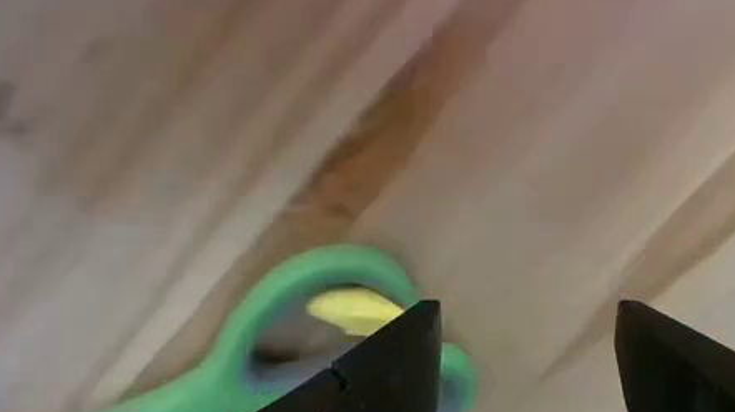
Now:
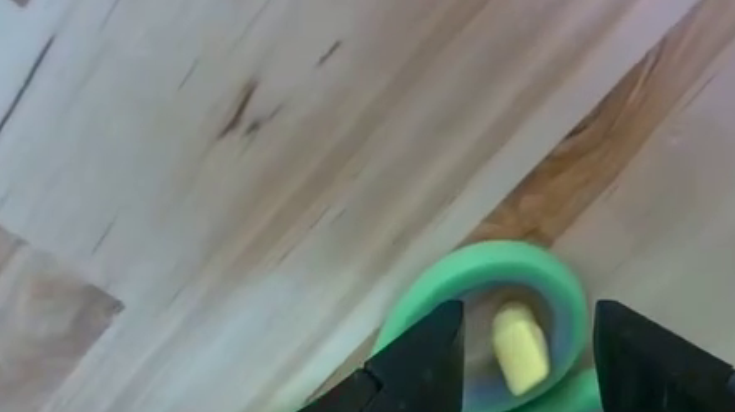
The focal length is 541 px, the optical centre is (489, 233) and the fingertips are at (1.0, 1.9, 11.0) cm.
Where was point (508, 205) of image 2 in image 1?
[309, 187]
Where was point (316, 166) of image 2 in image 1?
[101, 165]
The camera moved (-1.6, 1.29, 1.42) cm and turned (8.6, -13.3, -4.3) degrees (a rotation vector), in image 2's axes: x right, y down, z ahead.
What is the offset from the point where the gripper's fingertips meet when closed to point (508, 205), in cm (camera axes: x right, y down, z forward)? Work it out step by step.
Match in image 1: (309, 187)
Lens distortion: small
Corrected for the turn = (309, 187) rotated by (-8.6, 13.3, 4.3) degrees = (442, 261)
Shift in x = 442 - 508 = -66 px
Pixels from centre = 442 - 489 = -47 px
Depth = (focal length * move right - pixels from centre * move ahead) / shift = (541 * (-1.6) - (-47) * 1.42) / (-66) = (-865.6 - (-66.74)) / (-66) = -798.86 / (-66) = 12.1 cm
Right of the camera = (x - centre x) * depth / focal length = (508 - 489) * 12.1 / 541 = 0.4 cm
Down from the camera = (y - centre y) * depth / focal length = (205 - 233) * 12.1 / 541 = -0.6 cm
Offset = (right, down, depth) - fingertips = (0.4, -0.6, 12.1) - (1.0, 1.9, 11.0) = (-0.6, -2.5, 1.1) cm
If I closed now, would that point be between the fingertips? no
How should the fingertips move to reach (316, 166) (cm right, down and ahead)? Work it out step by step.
Match in image 1: (101, 165)
Lens distortion: small
Corrected for the turn = (101, 165) rotated by (-8.6, 13.3, 4.3) degrees = (272, 229)
Shift in y = 229 - 166 = 63 px
Pixels from centre = 229 - 233 = -4 px
Depth = (focal length * move down - pixels from centre * move ahead) / shift = (541 * 1.29 - (-4) * 1.42) / 63 = (697.89 - (-5.68)) / 63 = 703.57 / 63 = 11.2 cm
Right of the camera = (x - centre x) * depth / focal length = (316 - 489) * 11.2 / 541 = -3.6 cm
Down from the camera = (y - centre y) * depth / focal length = (166 - 233) * 11.2 / 541 = -1.4 cm
Offset = (right, down, depth) - fingertips = (-3.6, -1.4, 11.2) - (1.0, 1.9, 11.0) = (-4.6, -3.3, 0.2) cm
If I closed now, would that point be between the fingertips? no
